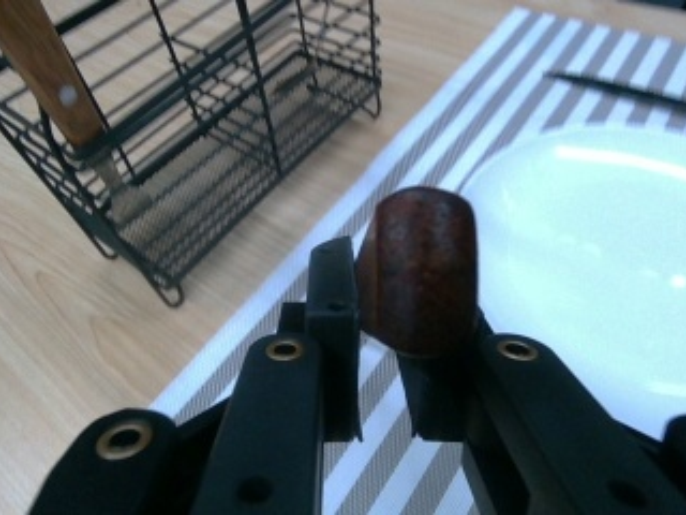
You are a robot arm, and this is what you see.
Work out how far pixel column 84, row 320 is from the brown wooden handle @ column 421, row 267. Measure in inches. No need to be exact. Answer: 10 inches
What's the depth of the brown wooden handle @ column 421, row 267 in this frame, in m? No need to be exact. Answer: 0.07 metres
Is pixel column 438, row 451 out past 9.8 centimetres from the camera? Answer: yep
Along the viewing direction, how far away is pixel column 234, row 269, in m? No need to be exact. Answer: 0.28 metres
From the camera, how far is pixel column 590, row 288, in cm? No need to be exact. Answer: 25 centimetres
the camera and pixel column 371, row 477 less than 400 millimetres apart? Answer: yep
